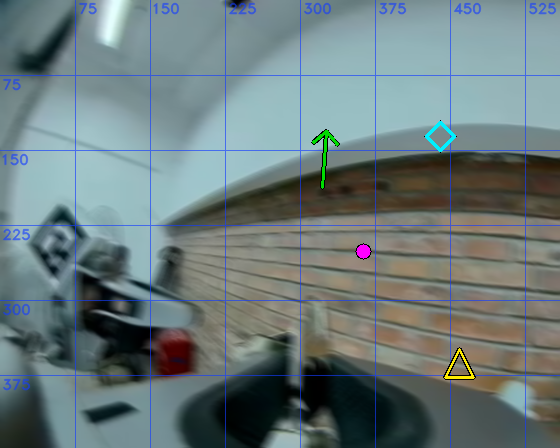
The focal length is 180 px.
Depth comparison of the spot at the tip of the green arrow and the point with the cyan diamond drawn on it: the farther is the spot at the tip of the green arrow.
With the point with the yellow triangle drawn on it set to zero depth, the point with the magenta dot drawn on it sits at 26 centimetres.
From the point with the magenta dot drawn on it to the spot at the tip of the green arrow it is 36 centimetres.
